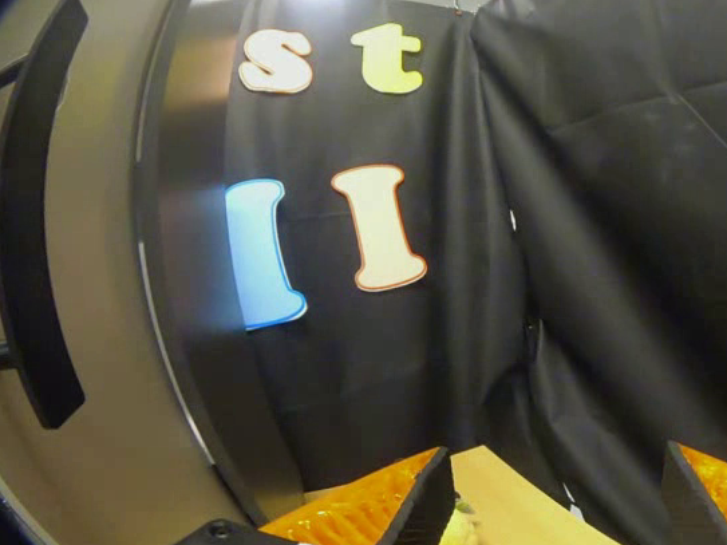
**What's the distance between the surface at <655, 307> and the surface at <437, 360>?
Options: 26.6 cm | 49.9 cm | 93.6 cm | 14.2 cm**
49.9 cm

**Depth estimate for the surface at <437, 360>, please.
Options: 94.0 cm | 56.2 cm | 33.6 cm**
94.0 cm

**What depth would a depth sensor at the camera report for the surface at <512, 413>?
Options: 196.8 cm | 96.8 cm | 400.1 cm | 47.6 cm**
96.8 cm

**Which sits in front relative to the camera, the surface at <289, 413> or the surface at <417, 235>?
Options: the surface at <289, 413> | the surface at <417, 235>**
the surface at <289, 413>

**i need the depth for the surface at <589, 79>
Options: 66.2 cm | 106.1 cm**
66.2 cm

